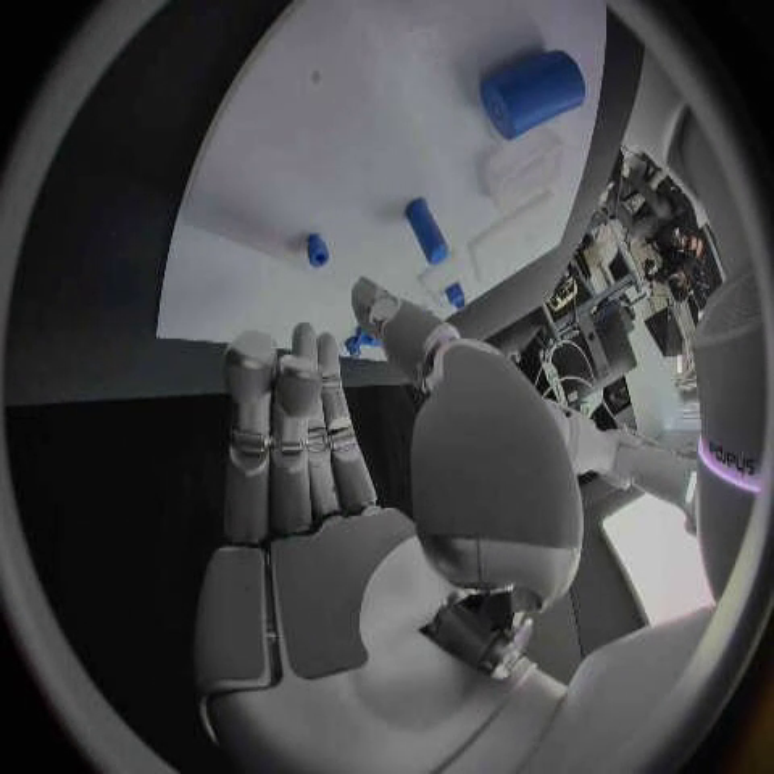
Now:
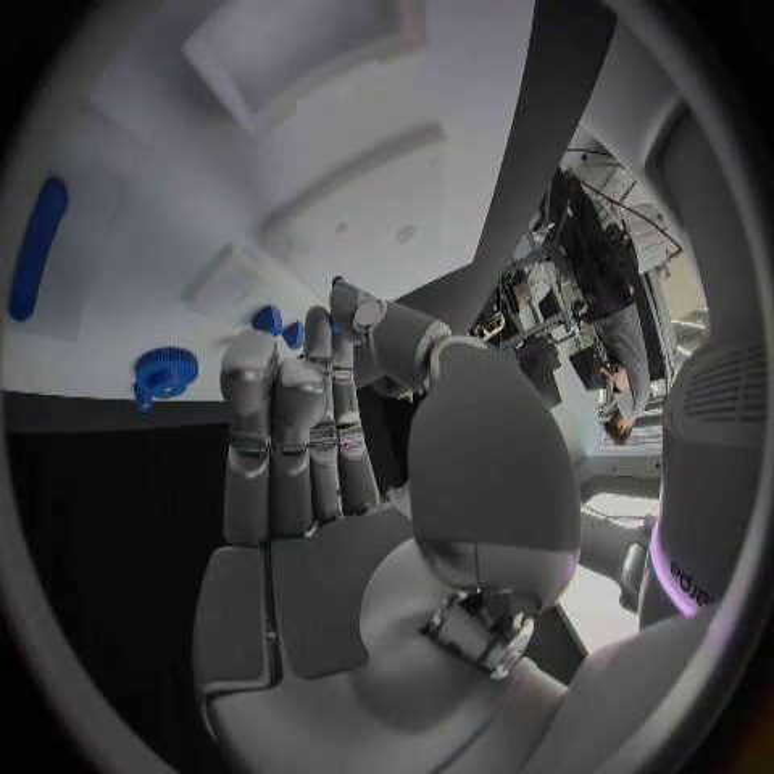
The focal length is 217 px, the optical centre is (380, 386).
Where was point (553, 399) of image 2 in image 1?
[630, 365]
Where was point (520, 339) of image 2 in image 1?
[593, 304]
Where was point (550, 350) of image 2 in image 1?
[624, 313]
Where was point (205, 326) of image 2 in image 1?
[413, 295]
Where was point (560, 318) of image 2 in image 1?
[630, 279]
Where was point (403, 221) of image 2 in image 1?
[528, 233]
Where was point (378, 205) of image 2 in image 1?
[520, 228]
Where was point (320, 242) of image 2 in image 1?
[492, 247]
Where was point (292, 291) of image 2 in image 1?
[468, 273]
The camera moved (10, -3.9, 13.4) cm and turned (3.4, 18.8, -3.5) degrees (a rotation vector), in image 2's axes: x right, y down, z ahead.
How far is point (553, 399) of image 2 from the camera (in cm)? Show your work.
Match in image 1: (630, 365)
Lens distortion: too large to triangulate
Depth by eye: about 110.6 cm
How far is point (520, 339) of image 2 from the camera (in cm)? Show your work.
Match in image 1: (593, 304)
Lens distortion: too large to triangulate
Depth by eye: about 111.9 cm
